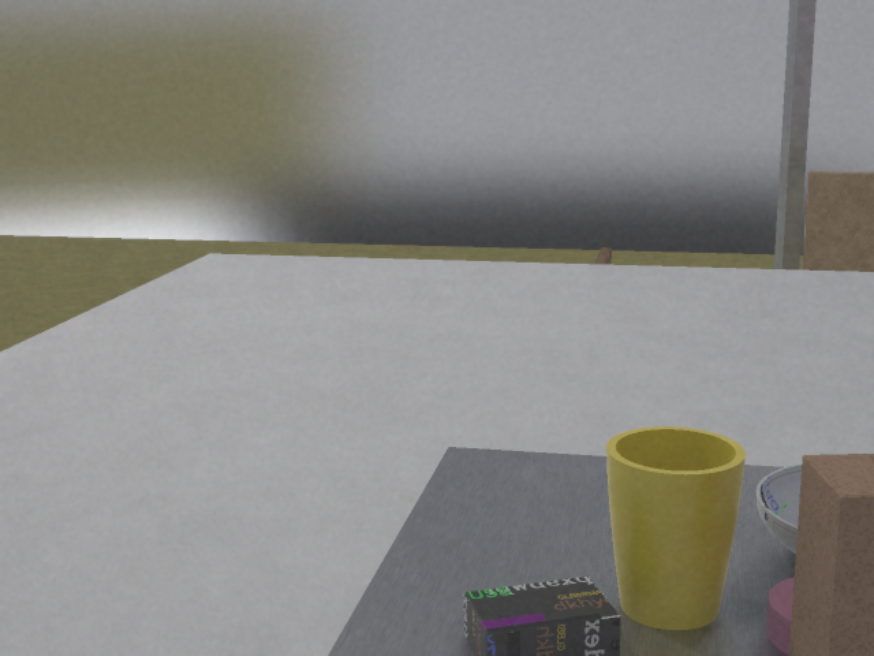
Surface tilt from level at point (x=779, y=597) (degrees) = 0 degrees
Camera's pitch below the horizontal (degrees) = 15 degrees
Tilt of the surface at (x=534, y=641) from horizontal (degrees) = 90 degrees
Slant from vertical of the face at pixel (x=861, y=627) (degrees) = 0 degrees
